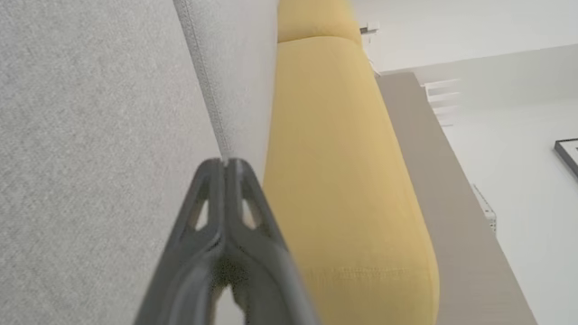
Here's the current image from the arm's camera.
1. What's the as-the-crow-flies distance from pixel column 67, row 311 to pixel column 186, row 9?
A. 304 millimetres
B. 481 millimetres
B.
2. What's the as-the-crow-flies distance from pixel column 228, row 32 to pixel column 28, row 91?
A. 546 millimetres
B. 968 millimetres
A.
3. What's the as-the-crow-flies distance from pixel column 30, row 155 to pixel column 105, row 18?
A. 160 millimetres
B. 74 millimetres
C. 51 millimetres
D. 109 millimetres
D.
4. How far back is pixel column 186, row 9 relative to pixel column 105, row 18, as seen by the camera?
A. 97 millimetres
B. 181 millimetres
C. 338 millimetres
D. 630 millimetres
C.
5. Is it the case that pixel column 67, row 311 is closer to the camera than pixel column 228, row 32?
A. No
B. Yes
B.
6. Is it more than 100 millimetres from the camera to pixel column 30, row 155?
A. No
B. Yes
B.
7. Estimate depth: pixel column 116, row 43.
A. 489 millimetres
B. 255 millimetres
C. 937 millimetres
D. 133 millimetres
B.
